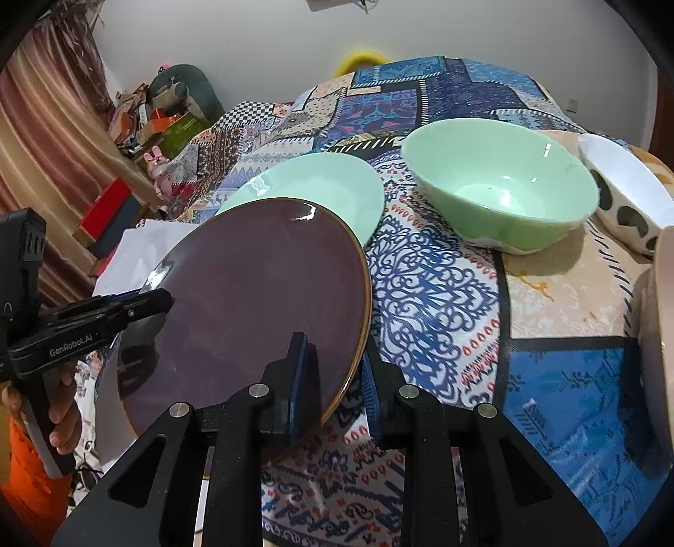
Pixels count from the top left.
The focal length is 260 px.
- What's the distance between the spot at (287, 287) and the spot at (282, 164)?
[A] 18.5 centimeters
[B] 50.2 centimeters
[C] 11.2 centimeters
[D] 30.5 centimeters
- [A]
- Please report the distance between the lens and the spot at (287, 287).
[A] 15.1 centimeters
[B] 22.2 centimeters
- [A]
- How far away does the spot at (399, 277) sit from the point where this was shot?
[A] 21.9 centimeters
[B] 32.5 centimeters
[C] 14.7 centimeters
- [C]
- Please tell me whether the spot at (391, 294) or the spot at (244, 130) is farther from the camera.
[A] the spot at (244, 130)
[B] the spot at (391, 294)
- [A]
